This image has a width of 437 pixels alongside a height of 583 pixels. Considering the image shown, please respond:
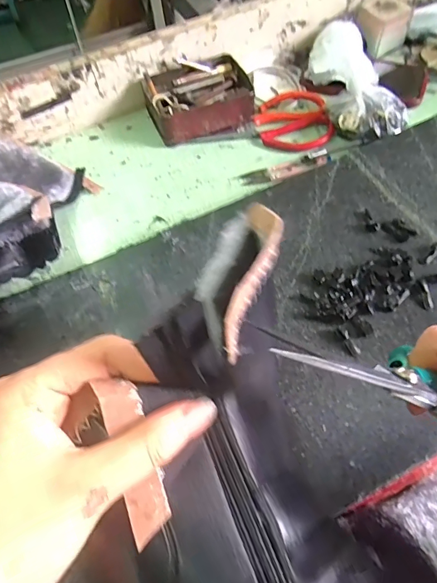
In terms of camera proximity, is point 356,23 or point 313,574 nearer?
point 313,574

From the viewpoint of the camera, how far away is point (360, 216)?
17.12 inches

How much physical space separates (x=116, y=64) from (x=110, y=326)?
33.5 cm

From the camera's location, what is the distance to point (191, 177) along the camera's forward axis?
0.510m

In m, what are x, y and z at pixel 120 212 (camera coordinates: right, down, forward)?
(-0.113, -0.091, 0.491)

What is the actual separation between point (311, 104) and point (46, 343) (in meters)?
0.439

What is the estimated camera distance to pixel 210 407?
18.6 centimetres

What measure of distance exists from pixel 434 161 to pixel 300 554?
1.425 ft

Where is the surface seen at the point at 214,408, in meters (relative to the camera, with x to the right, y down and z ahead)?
(-0.002, 0.052, 0.187)

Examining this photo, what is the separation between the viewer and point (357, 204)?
0.444 m

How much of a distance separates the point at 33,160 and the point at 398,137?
0.430 meters

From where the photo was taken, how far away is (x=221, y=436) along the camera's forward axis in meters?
0.189

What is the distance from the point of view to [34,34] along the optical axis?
237.6 centimetres

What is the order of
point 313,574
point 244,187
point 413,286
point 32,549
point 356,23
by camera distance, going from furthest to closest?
point 356,23 > point 244,187 > point 413,286 > point 313,574 > point 32,549

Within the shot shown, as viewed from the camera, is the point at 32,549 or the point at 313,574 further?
the point at 313,574

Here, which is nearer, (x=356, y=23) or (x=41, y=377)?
(x=41, y=377)

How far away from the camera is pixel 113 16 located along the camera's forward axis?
1.731m

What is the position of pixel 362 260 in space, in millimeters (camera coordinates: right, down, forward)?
(138, -30, 409)

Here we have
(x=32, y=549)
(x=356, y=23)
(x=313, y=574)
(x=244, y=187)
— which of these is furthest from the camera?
(x=356, y=23)

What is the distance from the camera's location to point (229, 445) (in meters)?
0.188

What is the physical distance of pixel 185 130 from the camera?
20.61 inches

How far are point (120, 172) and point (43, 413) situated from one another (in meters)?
0.406

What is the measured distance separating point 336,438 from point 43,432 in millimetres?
241
